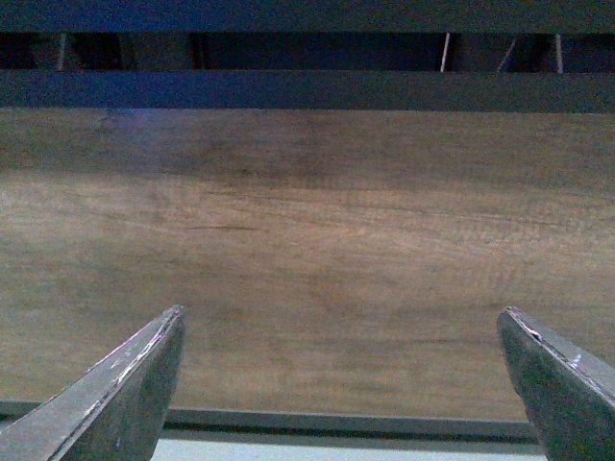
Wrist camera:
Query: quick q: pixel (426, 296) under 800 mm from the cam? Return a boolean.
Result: True
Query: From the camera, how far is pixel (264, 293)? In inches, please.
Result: ~16.2 in.
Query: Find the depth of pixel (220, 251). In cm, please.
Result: ~39.0 cm.
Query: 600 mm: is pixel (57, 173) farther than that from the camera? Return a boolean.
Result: False
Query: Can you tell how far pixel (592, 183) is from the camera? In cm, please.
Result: ~34.1 cm.
